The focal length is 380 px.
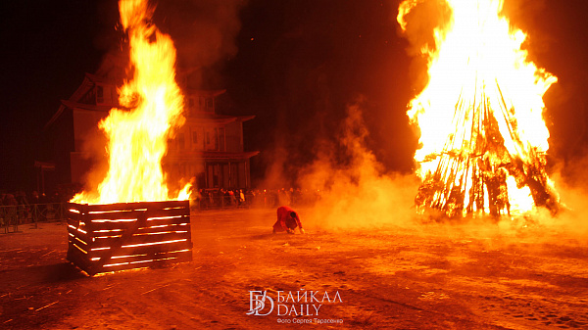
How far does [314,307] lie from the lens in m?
4.36

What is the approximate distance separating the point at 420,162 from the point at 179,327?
1101 centimetres

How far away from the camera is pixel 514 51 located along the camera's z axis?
11664mm

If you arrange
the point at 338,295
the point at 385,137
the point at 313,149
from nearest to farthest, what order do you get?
the point at 338,295, the point at 385,137, the point at 313,149

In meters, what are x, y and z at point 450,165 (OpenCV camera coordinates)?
(5.01, 0.00, 12.30)

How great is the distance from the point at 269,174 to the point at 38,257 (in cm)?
3186

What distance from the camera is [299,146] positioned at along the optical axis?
1496 inches

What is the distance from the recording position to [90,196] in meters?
9.65

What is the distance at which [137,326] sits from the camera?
13.0 feet

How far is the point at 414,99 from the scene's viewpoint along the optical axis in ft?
43.9

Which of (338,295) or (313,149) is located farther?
(313,149)

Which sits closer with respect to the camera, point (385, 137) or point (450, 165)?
point (450, 165)

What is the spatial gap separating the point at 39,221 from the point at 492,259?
18403mm

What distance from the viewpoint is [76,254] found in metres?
7.10

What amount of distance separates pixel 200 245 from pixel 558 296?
714 cm

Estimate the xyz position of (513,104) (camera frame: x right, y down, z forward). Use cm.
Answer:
(681, -189, 1193)

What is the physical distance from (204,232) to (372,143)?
20.3 meters

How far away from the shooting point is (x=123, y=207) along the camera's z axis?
6.62 meters

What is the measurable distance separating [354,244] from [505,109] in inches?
278

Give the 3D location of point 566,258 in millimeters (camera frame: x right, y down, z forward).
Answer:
(4639, 1583, 6520)

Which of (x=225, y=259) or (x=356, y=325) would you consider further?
(x=225, y=259)

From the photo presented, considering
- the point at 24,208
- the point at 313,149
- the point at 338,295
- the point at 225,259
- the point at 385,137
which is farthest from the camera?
the point at 313,149

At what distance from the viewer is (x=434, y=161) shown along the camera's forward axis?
42.1 feet
